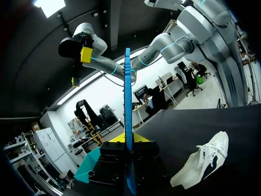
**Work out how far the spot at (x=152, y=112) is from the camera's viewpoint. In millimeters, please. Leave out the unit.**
2556

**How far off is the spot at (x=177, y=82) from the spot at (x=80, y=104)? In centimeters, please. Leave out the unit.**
409.9

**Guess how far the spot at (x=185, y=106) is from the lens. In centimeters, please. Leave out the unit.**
214.2

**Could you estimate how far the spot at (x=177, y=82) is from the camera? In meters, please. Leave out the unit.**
3.660

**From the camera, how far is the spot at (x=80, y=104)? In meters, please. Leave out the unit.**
2.160

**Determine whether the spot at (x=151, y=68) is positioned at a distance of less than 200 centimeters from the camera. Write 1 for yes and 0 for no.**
0

